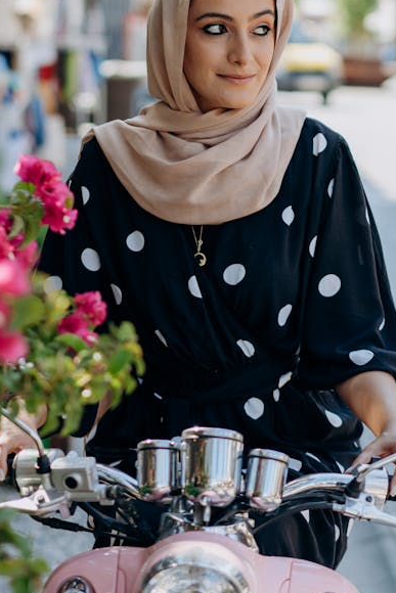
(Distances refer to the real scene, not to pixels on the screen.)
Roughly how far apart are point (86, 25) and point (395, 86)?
15896 millimetres

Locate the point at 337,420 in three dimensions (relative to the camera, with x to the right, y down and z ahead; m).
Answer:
(0.23, 0.21, 2.33)

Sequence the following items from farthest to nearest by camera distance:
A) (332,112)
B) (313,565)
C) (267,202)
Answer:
(332,112) > (267,202) > (313,565)

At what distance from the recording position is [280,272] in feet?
7.41

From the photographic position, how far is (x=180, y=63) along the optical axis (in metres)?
2.28

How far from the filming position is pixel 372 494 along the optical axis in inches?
71.6

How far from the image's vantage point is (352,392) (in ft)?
7.45

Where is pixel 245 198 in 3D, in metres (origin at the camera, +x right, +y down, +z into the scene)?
(0.08, -0.16, 2.21)

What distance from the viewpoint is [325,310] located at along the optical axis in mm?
2313

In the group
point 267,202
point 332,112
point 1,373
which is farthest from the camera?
point 332,112

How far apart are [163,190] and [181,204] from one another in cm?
5

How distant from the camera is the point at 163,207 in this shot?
2.22 m

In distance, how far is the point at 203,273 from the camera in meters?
2.24

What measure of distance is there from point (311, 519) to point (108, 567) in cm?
52

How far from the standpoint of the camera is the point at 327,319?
7.58 ft

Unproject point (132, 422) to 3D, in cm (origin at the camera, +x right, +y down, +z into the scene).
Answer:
(-11, 21, 233)

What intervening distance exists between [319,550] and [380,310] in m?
0.41

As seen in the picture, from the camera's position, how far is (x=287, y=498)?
178 cm

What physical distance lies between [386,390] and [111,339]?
926 mm

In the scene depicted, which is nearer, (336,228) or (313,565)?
(313,565)

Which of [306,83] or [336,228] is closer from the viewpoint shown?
[336,228]

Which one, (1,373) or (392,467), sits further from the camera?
(392,467)

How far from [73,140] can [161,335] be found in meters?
13.1
